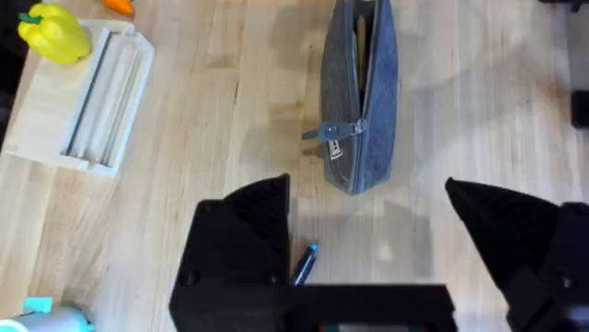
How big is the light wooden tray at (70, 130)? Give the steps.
Real size ≈ 18.8 cm
Edges: (58, 166), (102, 21)
Size in the image = sqrt((102 - 58)^2 + (166 - 21)^2) = 152 px
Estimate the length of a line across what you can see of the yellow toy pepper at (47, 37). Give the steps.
Real size ≈ 5.6 cm
Edges: (31, 48), (75, 20)
Size in the image = sqrt((75 - 31)^2 + (48 - 20)^2) = 52 px
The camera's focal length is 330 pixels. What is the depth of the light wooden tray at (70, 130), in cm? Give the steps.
Distance = focal length * real size / size in the image = 330 * 18.8 / 152 = 40.8 cm
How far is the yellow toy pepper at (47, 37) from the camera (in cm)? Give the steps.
Distance = focal length * real size / size in the image = 330 * 5.6 / 52 = 35.5 cm
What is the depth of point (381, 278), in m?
0.377
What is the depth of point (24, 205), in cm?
44.1
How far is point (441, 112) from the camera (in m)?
0.413
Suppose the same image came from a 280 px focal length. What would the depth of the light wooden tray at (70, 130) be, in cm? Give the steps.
Distance = focal length * real size / size in the image = 280 * 18.8 / 152 = 34.6 cm
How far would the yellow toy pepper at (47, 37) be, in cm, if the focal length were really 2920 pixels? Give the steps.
Distance = focal length * real size / size in the image = 2920 * 5.6 / 52 = 314.5 cm
